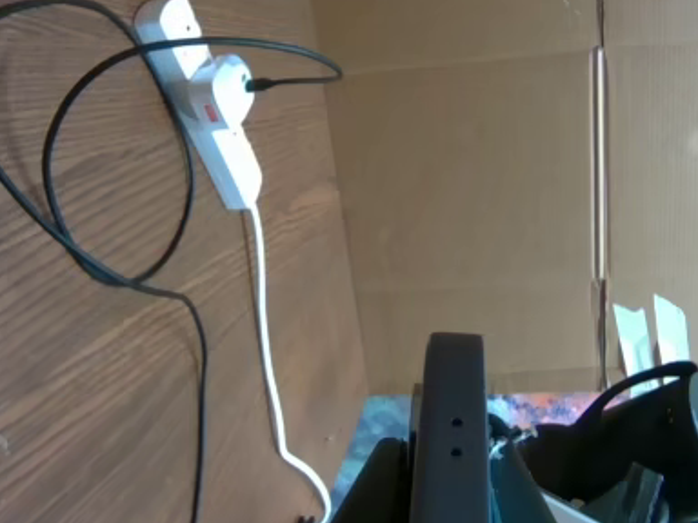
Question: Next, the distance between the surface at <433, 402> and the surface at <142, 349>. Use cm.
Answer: Just about 42.2 cm.

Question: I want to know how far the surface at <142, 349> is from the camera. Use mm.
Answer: Around 472 mm.

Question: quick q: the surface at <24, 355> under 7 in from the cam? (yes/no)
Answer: No

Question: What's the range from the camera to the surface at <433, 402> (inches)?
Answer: Estimated at 3.5 in.

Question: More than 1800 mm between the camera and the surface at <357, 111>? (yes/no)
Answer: No

